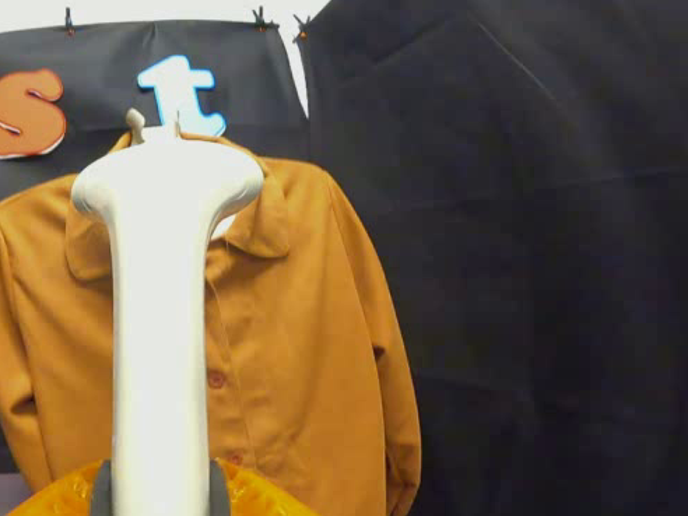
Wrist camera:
Which of the spot at (544, 188) and the spot at (463, 466) is at the front, depth-wise?
The spot at (544, 188) is closest.
Which is nearer in depth, the spot at (231, 374) or the spot at (443, 337)?
Closer: the spot at (231, 374)
distance camera the spot at (125, 62)
Roughly is fine.
About 98 cm from the camera.
Find the distance between the spot at (224, 58) and the camera. Roughly is fine.
That's 116 cm.
Can you tell how far the spot at (371, 203) is from the camera? Roughly is fine.
Around 110 cm.
